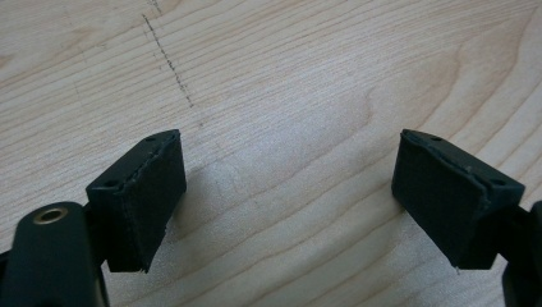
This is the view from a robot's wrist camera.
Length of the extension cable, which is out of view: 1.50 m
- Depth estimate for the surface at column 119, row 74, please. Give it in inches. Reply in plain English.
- The estimated depth of the surface at column 119, row 74 from the camera is 4.8 inches.
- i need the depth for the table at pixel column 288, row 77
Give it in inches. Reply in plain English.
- The estimated depth of the table at pixel column 288, row 77 from the camera is 4.8 inches.
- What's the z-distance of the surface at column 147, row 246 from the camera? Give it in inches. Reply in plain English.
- The surface at column 147, row 246 lies at roughly 2.8 inches from the camera.
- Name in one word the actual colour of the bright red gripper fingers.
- Black
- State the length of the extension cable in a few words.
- 1.50 m
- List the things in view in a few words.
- Two gripper fingers, a tabletop, a dark scuff line
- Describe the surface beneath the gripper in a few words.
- Light wood-grain tabletop
